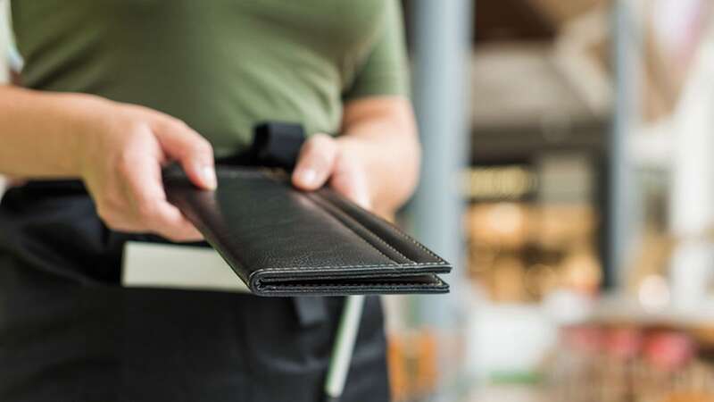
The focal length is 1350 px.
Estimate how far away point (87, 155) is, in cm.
101.0
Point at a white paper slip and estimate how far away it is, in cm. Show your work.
Location: (178, 268)
Edges: (123, 261), (244, 284)
Span in the image = sqrt((244 - 123)^2 + (284 - 261)^2) = 123 px
Real span ≈ 9.8 cm
Distance from the camera = focal length * real span / span in the image = 1350 * 9.8 / 123 = 107.6 cm
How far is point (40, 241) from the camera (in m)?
1.07
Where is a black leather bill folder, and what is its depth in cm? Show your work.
Location: (303, 238)
Edges: (166, 190), (447, 284)
Span in the image = sqrt((447 - 166)^2 + (284 - 190)^2) = 296 px
Real span ≈ 21.2 cm
Distance from the camera = focal length * real span / span in the image = 1350 * 21.2 / 296 = 96.7 cm
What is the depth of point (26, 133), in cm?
104.4
